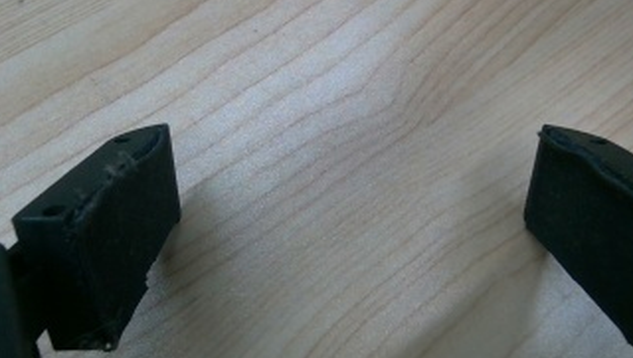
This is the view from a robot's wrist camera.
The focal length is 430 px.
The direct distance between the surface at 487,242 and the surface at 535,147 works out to 2.8 cm.
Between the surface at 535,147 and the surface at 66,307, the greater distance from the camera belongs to the surface at 535,147.
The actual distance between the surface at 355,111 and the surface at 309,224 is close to 3.1 cm.
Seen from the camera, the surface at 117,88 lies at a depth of 11.2 cm.
